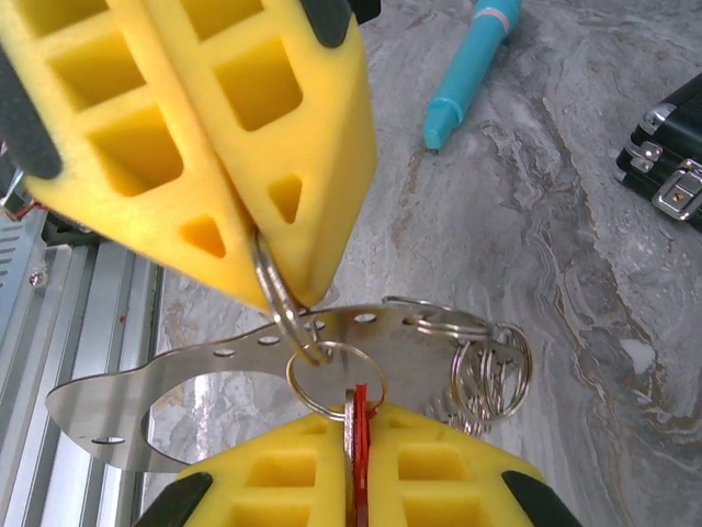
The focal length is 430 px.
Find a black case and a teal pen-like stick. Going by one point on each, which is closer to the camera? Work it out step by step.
Black case: pixel (659, 159), depth: about 29.0 cm
Teal pen-like stick: pixel (496, 17), depth: about 40.7 cm
Comparison: 29.0 < 40.7
Answer: black case
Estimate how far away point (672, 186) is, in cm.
28.7
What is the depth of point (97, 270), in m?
0.307
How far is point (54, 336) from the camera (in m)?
0.278
